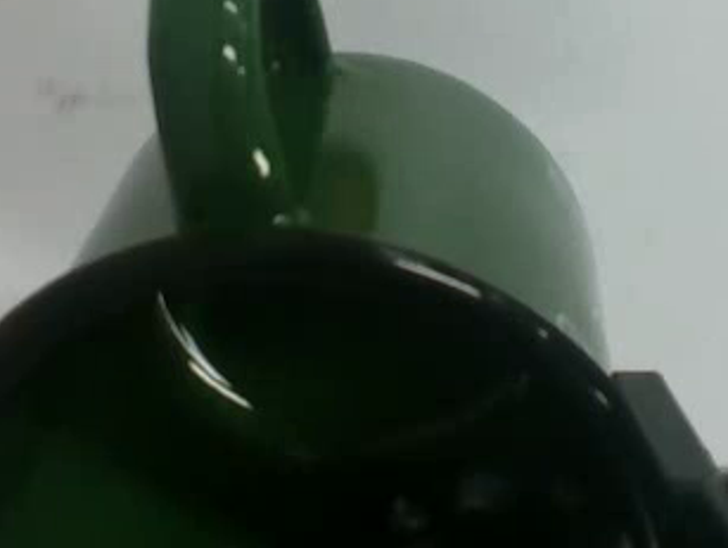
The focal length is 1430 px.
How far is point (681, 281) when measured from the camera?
0.341 metres

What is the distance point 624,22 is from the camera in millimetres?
340

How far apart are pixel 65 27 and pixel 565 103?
0.398ft

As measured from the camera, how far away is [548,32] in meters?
0.340

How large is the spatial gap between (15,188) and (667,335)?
0.159 metres

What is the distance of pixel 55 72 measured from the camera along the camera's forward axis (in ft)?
1.121

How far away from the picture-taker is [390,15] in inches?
13.42

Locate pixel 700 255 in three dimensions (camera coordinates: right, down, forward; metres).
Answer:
(0.080, -0.005, 0.341)

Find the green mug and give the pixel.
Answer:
(288, 402)

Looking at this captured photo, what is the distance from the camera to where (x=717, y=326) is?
341mm

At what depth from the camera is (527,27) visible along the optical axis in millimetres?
340

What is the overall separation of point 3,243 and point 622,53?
0.154 meters

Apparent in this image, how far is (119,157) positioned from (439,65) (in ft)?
0.262

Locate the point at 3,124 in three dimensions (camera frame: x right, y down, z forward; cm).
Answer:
(-8.6, -3.6, 34.2)

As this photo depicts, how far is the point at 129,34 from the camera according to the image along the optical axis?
34.2 cm
